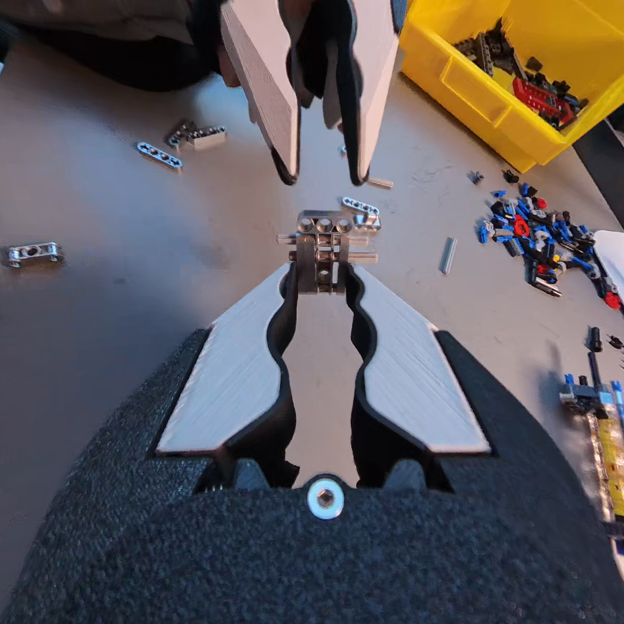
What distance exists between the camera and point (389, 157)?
0.930ft

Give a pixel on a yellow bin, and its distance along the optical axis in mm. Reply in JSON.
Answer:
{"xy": [476, 89], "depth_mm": 292}

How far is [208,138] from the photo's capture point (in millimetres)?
233

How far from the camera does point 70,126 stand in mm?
214

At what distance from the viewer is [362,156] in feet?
0.418

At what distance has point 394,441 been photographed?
0.068 meters

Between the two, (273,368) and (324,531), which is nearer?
(324,531)

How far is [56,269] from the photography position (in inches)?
6.96

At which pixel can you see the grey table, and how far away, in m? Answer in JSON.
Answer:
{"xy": [115, 310], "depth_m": 0.176}

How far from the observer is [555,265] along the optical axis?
0.263 m

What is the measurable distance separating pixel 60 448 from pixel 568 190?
1.608 ft

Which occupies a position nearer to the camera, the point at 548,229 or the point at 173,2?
the point at 173,2

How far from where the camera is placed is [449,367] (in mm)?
81

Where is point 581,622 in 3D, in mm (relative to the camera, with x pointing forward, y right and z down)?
(40, 35, 40)

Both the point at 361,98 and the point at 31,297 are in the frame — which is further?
the point at 31,297

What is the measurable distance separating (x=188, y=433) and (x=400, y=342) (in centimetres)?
5.9

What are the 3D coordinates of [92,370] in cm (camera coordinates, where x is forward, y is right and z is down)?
(16.2, -10.8, 2.9)

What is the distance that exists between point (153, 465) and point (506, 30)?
2.223 feet

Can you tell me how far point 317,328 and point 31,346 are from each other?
0.482 feet
